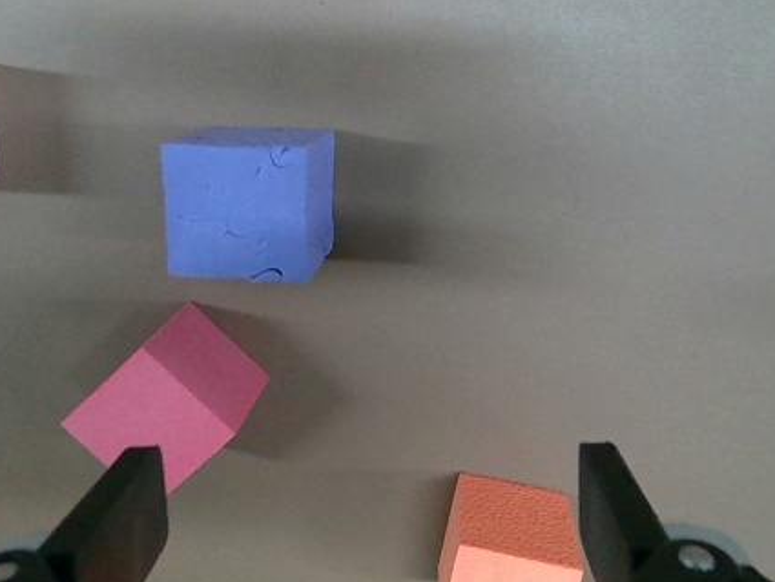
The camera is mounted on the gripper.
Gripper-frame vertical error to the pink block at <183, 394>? It's 4.7 centimetres down in the gripper's frame.
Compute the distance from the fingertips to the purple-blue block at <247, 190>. Estimated at 15.8 centimetres.
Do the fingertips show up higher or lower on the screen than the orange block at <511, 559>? In the picture, the fingertips appear higher than the orange block at <511, 559>.
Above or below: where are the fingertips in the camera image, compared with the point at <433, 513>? In the camera image, the fingertips are above the point at <433, 513>.
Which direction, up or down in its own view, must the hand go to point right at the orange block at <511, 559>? Nudge it down.
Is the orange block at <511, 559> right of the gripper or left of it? Right, no doubt.
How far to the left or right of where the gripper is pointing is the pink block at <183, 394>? Looks like 9.5 centimetres left.
